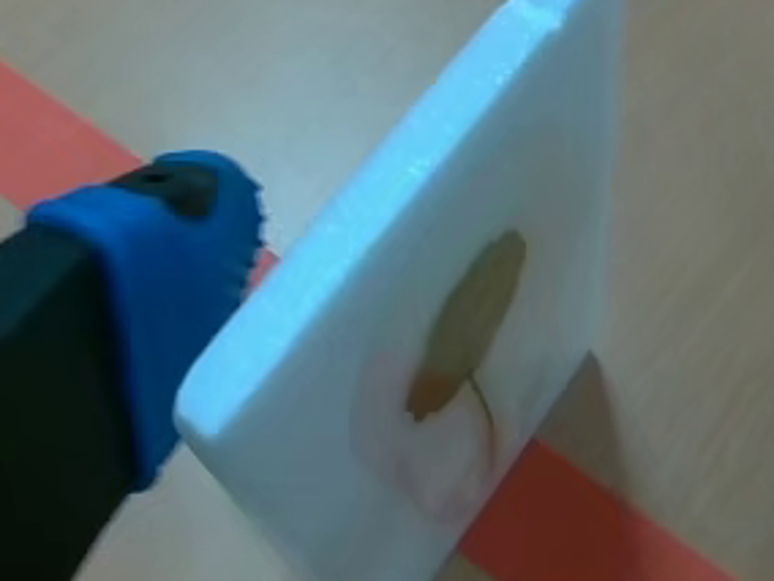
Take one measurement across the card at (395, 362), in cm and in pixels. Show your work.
True size ≈ 5.4 cm
Edge pixels: (267, 534), (617, 67)
Size in pixels = √((617 - 267)² + (534 - 67)²) = 584 px
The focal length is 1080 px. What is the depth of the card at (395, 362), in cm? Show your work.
Distance = focal length × true size / size in pixels = 1080 × 5.4 / 584 = 10.0 cm
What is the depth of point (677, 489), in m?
0.144
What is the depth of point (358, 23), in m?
0.192
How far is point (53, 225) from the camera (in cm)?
10.2
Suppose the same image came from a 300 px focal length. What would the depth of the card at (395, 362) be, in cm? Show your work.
Distance = focal length × true size / size in pixels = 300 × 5.4 / 584 = 2.8 cm
